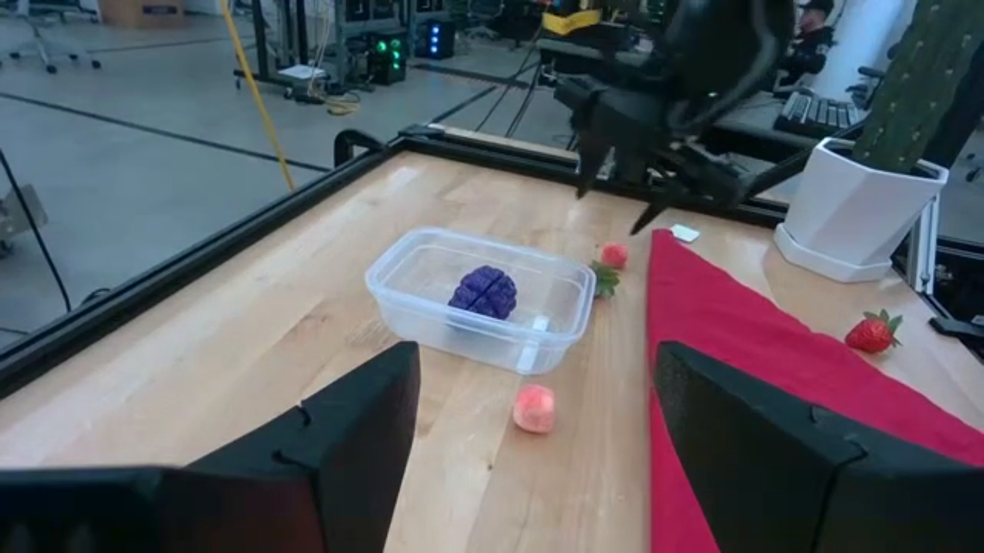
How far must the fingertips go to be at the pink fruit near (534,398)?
Distance is 22.6 centimeters.
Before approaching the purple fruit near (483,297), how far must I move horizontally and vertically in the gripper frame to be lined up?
It's 2.1 centimeters left and 9.2 centimeters down in the gripper's frame.
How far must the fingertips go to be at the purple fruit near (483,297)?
Distance is 28.9 centimeters.
